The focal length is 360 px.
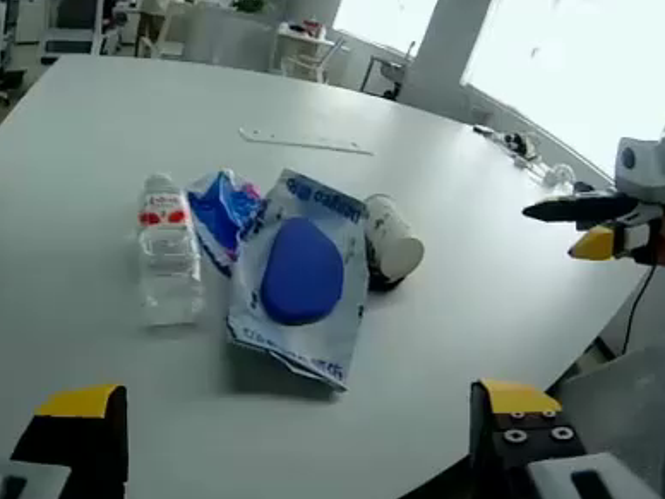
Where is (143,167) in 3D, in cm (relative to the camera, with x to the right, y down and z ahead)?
(-25.3, -10.9, 43.0)

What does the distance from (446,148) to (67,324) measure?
1088 millimetres

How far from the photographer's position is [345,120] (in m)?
0.907

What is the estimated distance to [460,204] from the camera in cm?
70.7

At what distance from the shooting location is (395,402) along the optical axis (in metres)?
0.289

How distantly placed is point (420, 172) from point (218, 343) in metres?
0.634

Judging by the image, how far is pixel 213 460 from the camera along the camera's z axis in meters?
0.198

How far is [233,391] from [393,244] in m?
0.209

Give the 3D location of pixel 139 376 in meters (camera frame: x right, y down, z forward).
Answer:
(-0.136, 0.094, 0.223)

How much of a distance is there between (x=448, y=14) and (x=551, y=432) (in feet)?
11.834

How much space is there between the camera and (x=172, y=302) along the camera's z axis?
26.3 cm

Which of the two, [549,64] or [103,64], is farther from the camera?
[549,64]

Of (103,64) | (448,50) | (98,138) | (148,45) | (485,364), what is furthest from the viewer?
(448,50)

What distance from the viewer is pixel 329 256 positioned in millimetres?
352

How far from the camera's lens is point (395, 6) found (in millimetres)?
3337

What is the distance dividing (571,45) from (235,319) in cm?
290.2

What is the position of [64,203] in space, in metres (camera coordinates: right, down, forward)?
(-0.298, -0.049, 0.321)

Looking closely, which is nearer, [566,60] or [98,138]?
[98,138]

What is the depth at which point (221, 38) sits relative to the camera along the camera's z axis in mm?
1506

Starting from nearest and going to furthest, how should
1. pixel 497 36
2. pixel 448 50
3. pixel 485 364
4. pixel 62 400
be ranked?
pixel 62 400 < pixel 485 364 < pixel 497 36 < pixel 448 50

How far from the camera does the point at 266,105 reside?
2.636 feet

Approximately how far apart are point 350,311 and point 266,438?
0.139 m

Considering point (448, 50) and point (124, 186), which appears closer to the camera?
point (124, 186)
